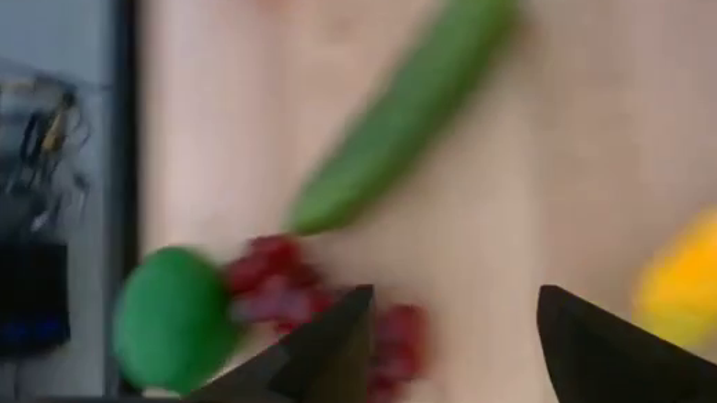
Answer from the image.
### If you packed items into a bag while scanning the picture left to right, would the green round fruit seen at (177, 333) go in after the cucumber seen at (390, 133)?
no

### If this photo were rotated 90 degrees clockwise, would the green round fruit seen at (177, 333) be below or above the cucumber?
above

